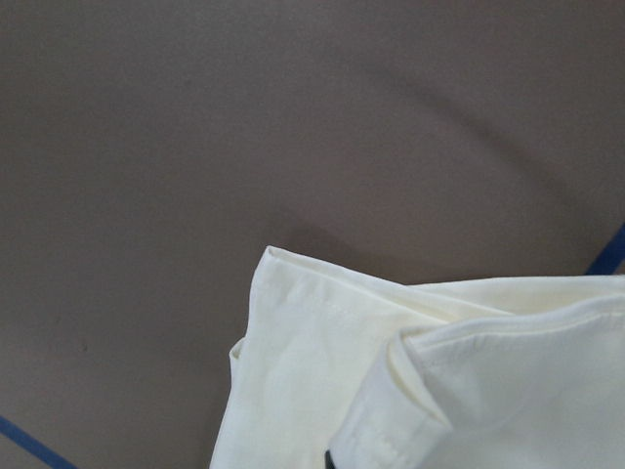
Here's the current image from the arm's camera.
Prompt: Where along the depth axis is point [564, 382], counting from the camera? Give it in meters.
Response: I'd say 0.188 metres.

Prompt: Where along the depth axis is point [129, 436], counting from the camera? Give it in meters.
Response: I'd say 0.251 metres.

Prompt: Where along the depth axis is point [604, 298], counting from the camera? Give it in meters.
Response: I'd say 0.186 metres.

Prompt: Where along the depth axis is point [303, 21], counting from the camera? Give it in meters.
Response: I'd say 0.200 metres.

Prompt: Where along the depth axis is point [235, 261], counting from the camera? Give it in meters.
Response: I'd say 0.224 metres.

